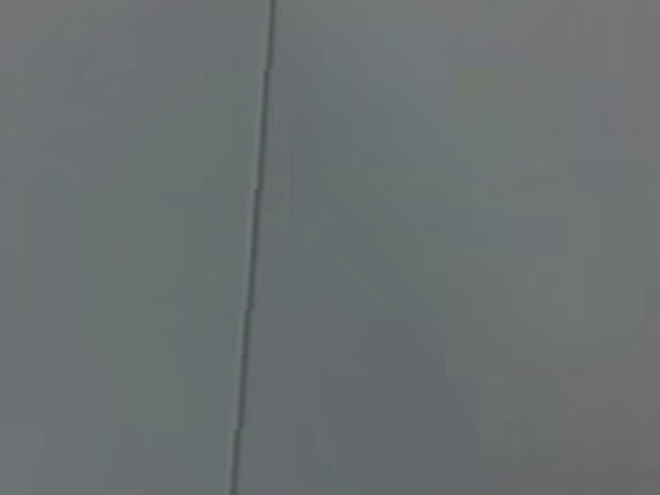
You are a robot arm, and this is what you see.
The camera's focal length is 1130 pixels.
Work out whether the spot at (644, 130) or the spot at (72, 147) is the more distant one.
the spot at (72, 147)
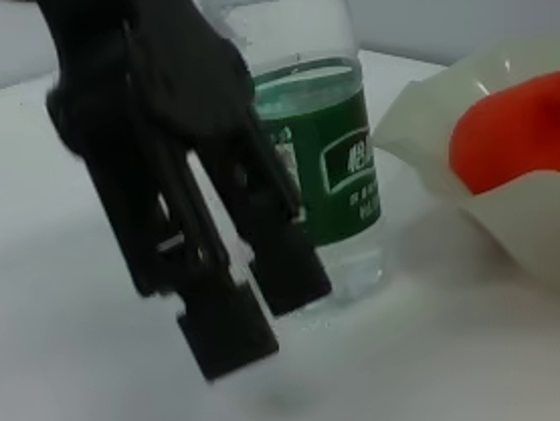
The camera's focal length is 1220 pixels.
Work out whether the spot at (370, 349) or the spot at (142, 201) is the more distant one.
the spot at (370, 349)
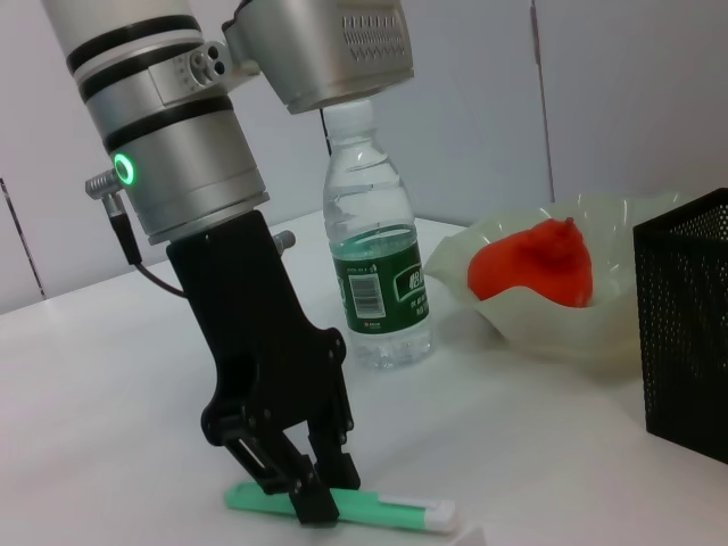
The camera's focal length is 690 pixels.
Work out whether the spot at (46, 325) or the spot at (142, 91) is the more distant one.
the spot at (46, 325)
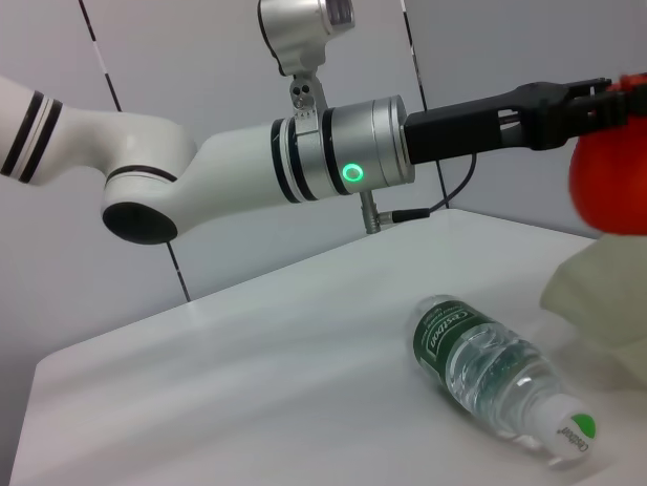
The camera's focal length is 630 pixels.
Work out whether the spot at (127, 165) or the spot at (340, 92) is the more distant one.
the spot at (340, 92)
